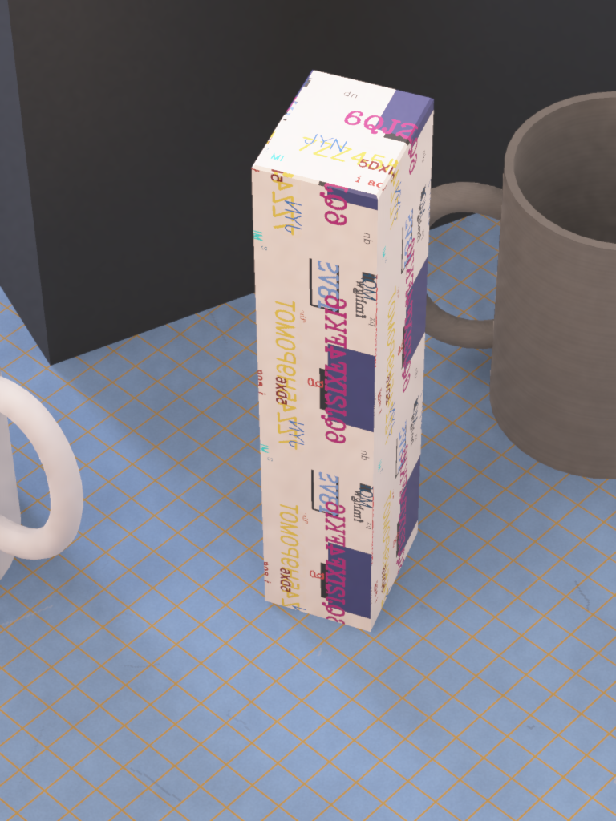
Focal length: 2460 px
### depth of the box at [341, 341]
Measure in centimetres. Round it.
It's roughly 70 centimetres from the lens.

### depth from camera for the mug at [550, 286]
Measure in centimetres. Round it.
Its depth is about 78 centimetres.

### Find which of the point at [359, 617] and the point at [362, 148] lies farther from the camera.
The point at [359, 617] is further away.

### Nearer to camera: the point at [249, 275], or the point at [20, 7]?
The nearer one is the point at [20, 7].

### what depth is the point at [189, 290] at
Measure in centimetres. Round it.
That's 88 centimetres.

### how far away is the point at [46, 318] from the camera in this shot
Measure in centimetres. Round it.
86 centimetres from the camera.

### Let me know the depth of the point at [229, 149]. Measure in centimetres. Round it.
Close to 85 centimetres.

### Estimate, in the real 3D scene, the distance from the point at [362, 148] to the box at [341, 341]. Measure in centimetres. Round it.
Around 6 centimetres.

